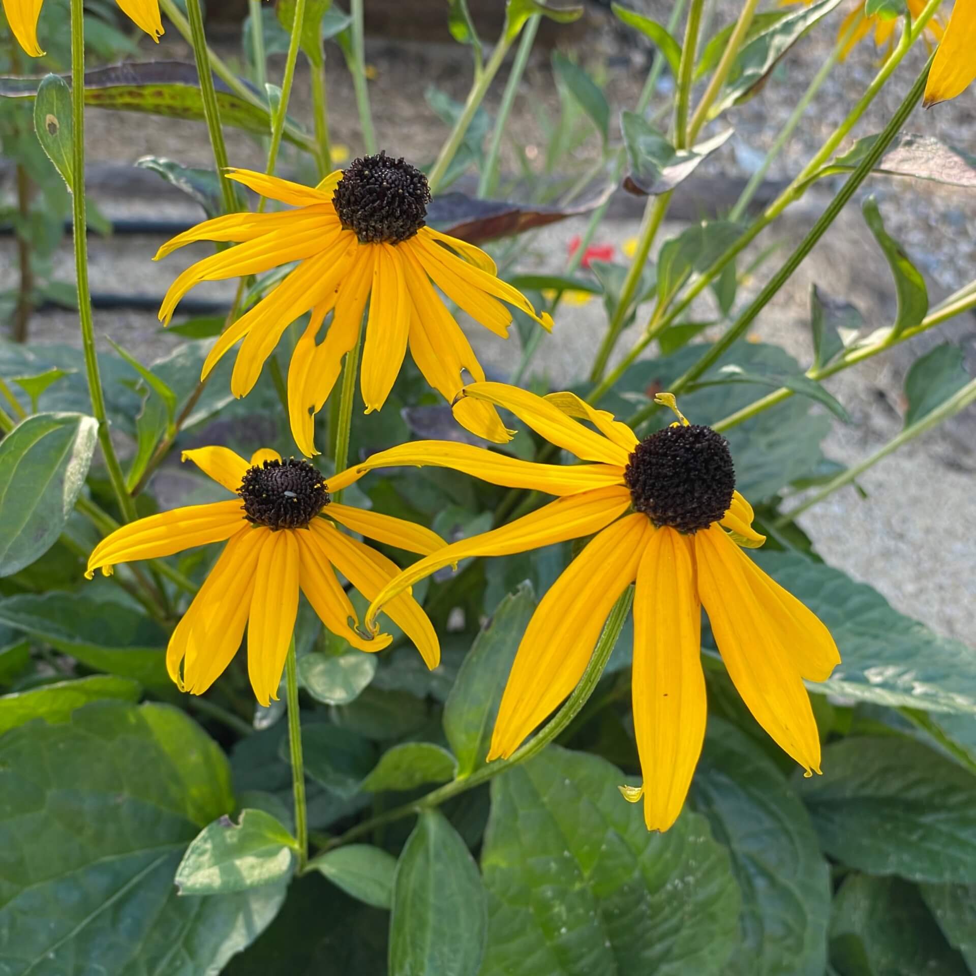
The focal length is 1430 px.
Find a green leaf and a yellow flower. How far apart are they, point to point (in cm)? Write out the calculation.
Green leaf: pixel (598, 878), depth ≈ 23.6 cm
Yellow flower: pixel (671, 574), depth ≈ 17.1 cm
Offset in the image plane ≈ 5.5 cm
Depth offset = 23.6 − 17.1 = 6.5 cm
Straight-line distance = √(offset in the image plane² + depth offset²) = √(5.5² + 6.5²) = 8.5 cm
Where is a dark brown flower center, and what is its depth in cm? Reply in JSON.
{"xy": [681, 477], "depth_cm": 17.0}
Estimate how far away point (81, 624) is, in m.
0.271
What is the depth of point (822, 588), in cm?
26.6
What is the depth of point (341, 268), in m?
0.186
